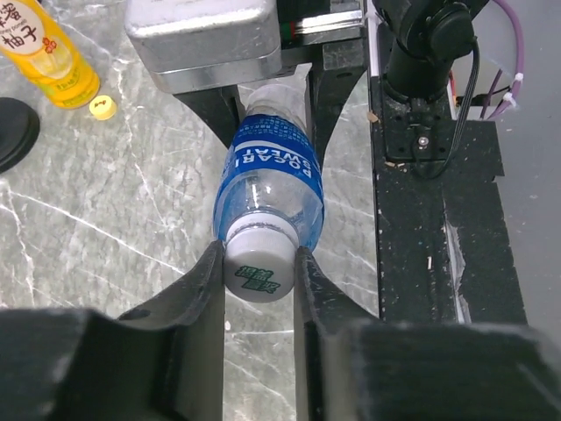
<question>Working up from the photo's lower edge, would the white cap at (257,270) be met later than the yellow juice bottle at (44,53)?</question>
<answer>no</answer>
<question>Is there more horizontal room between the loose yellow cap at (103,108) and the left edge of the photo than between it and the right edge?</question>
<answer>no</answer>
<question>With +z pointing forward from the camera, does the white cap at (257,270) have the lesser z coordinate compared with the yellow juice bottle at (44,53)?</question>
<answer>yes</answer>
<question>Sweeping a sheet leftward across the whole view, which ends up covered first: the loose yellow cap at (103,108) or the white cap at (257,270)?</question>
<answer>the white cap</answer>
<question>With pixel rows counted downward from the top edge, which has the larger row number, the white cap at (257,270) or the yellow juice bottle at (44,53)?</question>
<answer>the white cap</answer>
<question>Someone who gets it right says the yellow juice bottle at (44,53) is on which side of the gripper in the camera view, right or left?</question>
<answer>left</answer>
